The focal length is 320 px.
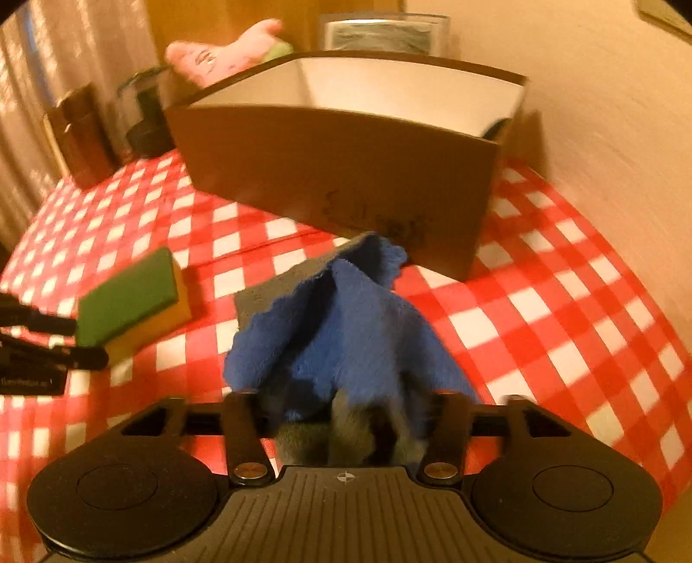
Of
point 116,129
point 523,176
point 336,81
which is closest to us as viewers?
point 523,176

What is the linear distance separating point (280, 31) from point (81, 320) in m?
0.592

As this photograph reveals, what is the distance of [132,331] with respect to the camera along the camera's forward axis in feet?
0.681

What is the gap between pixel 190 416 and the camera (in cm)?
7.9

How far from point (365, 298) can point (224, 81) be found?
367 millimetres

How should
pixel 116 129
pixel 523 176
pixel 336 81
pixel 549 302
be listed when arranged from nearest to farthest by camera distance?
pixel 549 302 < pixel 523 176 < pixel 336 81 < pixel 116 129

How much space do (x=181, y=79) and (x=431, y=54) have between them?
1.423 feet

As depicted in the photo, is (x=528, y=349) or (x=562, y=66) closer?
(x=528, y=349)

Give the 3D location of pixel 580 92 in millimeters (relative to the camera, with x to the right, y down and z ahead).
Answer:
(249, -221, 221)

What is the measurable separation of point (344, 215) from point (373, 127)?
8.8 centimetres

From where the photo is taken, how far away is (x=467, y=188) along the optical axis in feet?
0.583

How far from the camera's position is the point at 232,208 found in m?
0.326

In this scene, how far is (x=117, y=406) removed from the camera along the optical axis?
0.197 meters

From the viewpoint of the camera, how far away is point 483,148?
151 mm

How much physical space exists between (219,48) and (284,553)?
0.657 m

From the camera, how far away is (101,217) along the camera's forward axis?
0.369 metres

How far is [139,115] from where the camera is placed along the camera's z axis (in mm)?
402

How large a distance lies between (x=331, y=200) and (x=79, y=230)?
40.3 centimetres

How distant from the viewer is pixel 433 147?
16.9 cm

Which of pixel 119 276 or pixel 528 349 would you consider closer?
pixel 528 349

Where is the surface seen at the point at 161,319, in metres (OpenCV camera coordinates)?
(-0.140, 0.015, 0.217)

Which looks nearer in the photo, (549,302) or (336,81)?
(549,302)

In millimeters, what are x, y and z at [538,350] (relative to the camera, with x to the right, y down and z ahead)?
(135, 35, 197)
